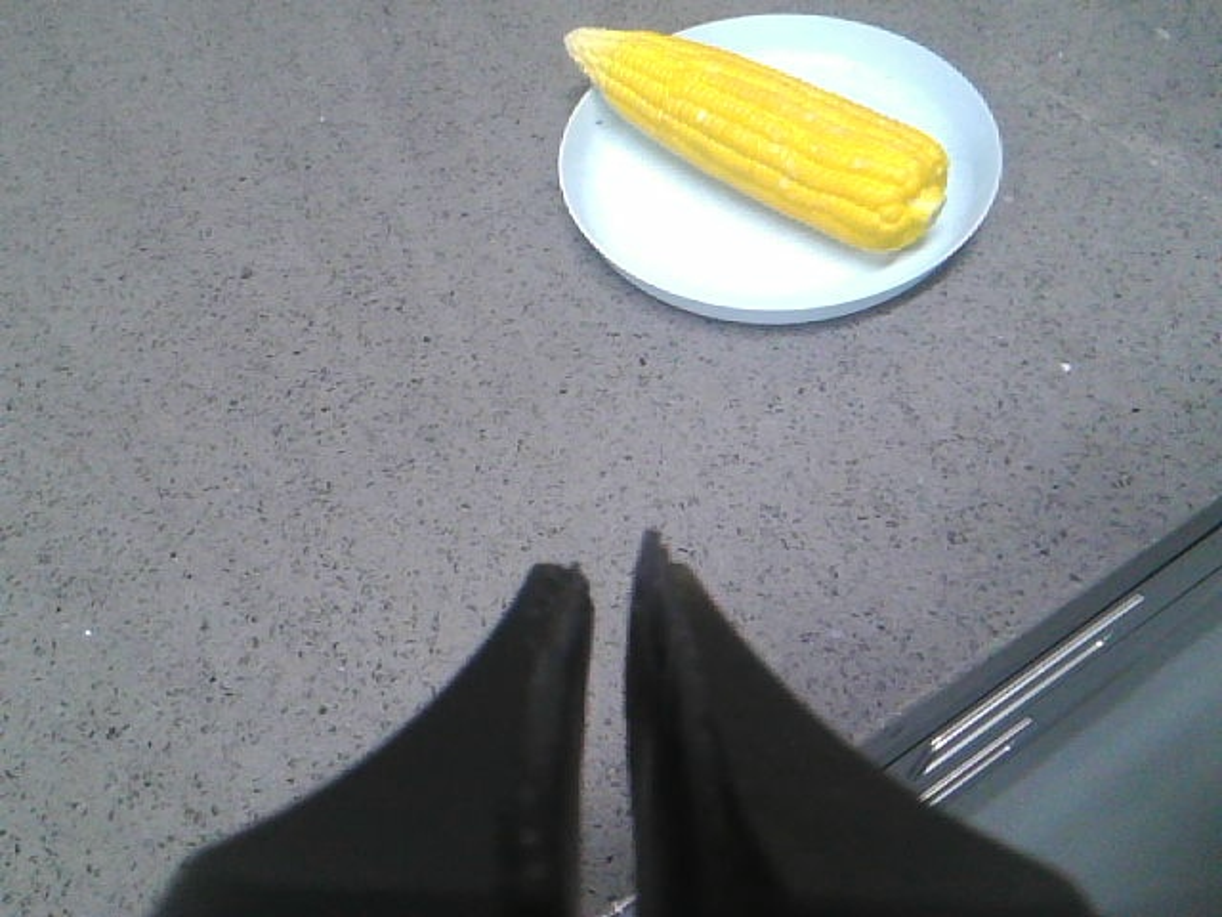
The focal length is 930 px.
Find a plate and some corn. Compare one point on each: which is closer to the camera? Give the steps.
Plate: at (684, 237), depth ~ 39.3 cm
Corn: at (833, 163), depth ~ 35.4 cm
Comparison: 35.4 < 39.3
Closer: corn
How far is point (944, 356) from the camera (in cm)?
35.2
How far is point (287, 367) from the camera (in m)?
0.379
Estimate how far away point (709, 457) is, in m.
0.337
